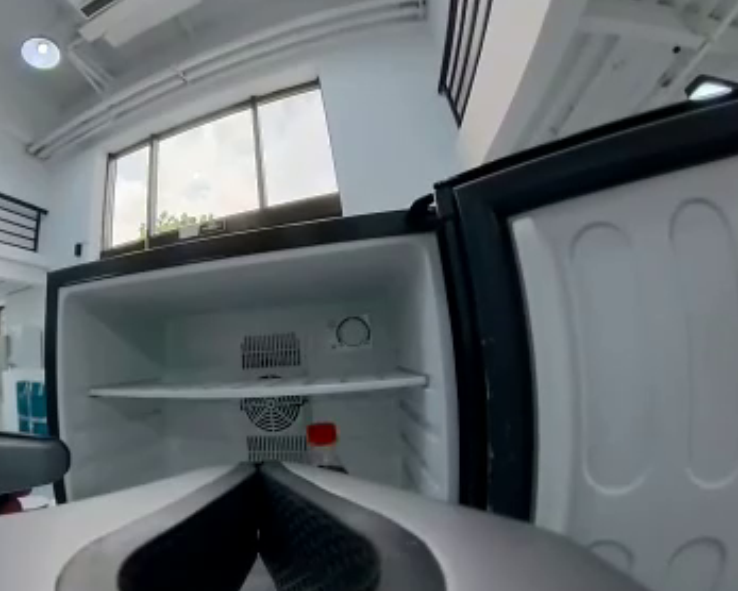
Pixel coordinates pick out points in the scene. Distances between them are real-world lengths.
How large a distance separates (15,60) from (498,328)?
6007 mm

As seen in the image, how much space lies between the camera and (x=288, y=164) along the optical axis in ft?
11.826

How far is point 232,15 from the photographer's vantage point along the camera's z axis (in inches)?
125.72

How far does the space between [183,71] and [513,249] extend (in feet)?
15.653

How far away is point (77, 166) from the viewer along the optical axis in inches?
135.91

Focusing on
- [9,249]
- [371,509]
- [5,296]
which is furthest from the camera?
[5,296]

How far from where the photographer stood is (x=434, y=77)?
3.386m

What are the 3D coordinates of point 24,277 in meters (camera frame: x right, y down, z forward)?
(-4.801, -0.340, 2.857)

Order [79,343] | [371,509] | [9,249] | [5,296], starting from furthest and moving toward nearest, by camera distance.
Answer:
[5,296] → [9,249] → [79,343] → [371,509]

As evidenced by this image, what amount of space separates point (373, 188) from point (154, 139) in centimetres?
345.7

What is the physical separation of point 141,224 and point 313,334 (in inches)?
175.00

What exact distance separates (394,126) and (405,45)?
122.5 cm

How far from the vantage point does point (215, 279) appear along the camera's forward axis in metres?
0.277

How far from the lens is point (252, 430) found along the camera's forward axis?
421mm

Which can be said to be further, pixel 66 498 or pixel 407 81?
pixel 407 81

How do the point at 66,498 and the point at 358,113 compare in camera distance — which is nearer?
the point at 66,498

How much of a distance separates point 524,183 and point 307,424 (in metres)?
0.381

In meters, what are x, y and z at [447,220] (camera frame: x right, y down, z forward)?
(0.053, -0.050, 0.221)

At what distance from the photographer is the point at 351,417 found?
0.436m

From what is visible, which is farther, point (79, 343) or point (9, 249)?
point (9, 249)

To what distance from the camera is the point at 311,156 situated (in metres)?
3.596

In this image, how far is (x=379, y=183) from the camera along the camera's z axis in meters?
3.250

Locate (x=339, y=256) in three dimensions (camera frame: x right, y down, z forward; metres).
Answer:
(-0.024, -0.033, 0.269)
